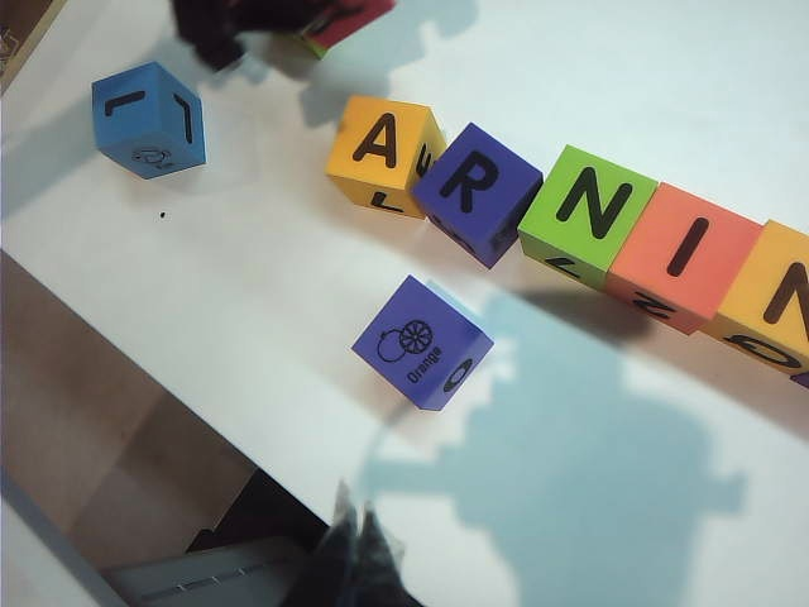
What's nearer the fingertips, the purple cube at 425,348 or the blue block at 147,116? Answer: purple cube
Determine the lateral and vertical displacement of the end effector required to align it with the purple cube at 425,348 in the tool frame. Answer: right 1.2 cm; down 9.9 cm
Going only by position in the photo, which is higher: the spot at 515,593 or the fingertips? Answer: the fingertips
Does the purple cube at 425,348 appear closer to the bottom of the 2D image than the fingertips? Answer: no
